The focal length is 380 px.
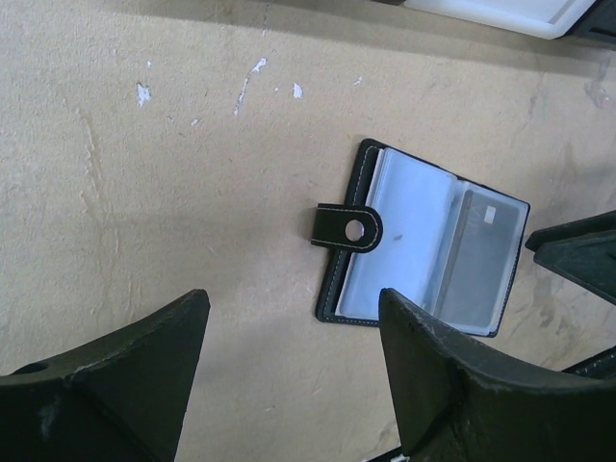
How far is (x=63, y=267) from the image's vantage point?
0.150m

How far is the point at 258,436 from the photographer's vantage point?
20.5cm

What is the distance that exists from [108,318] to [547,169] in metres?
0.311

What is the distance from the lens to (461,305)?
0.803 feet

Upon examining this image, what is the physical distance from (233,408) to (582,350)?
0.342 metres

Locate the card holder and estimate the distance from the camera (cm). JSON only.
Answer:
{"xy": [423, 246], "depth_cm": 22.4}

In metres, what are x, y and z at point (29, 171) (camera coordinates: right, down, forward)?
(-0.108, -0.024, 0.140)

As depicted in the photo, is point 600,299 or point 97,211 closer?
point 97,211

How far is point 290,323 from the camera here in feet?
0.667

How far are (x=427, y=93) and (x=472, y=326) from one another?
6.09 inches

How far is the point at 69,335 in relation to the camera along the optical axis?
155mm

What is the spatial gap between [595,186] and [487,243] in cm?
15.7

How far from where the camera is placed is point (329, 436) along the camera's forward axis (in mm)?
228

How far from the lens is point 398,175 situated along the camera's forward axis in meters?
0.205

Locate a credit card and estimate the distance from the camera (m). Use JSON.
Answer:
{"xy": [476, 255], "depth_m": 0.245}

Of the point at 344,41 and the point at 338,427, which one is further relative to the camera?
the point at 338,427

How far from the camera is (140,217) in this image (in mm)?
161

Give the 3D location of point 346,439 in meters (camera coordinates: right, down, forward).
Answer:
(0.022, 0.130, 0.235)

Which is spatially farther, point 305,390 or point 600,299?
point 600,299
